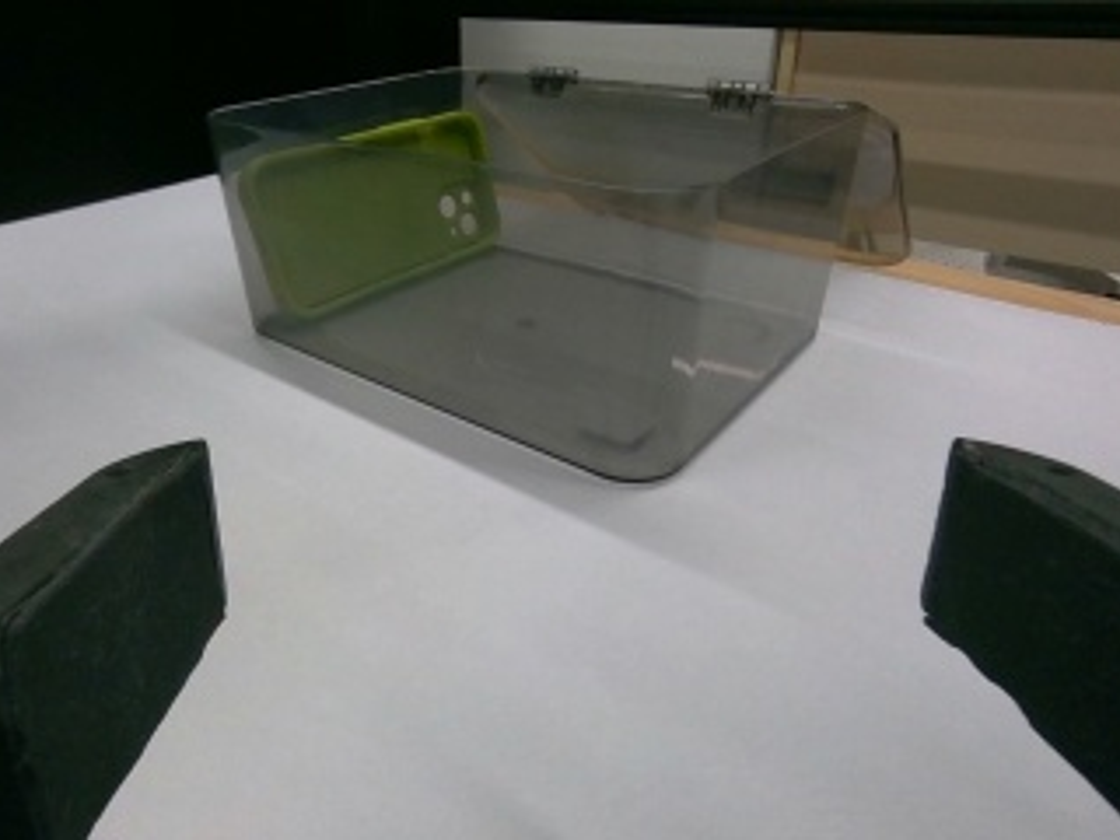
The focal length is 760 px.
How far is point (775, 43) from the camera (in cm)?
132.8
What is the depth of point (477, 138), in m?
0.423
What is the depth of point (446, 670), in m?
0.192
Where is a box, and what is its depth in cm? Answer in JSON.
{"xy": [547, 239], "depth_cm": 22.8}
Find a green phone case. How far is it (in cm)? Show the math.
Location: (369, 204)
Edge pixels: (352, 134), (394, 282)
Apparent size = sqrt((394 - 352)^2 + (282 - 134)^2) = 154 px
True size: about 5.3 cm
Depth = focal length * true size / apparent size = 760 * 5.3 / 154 = 26.2 cm
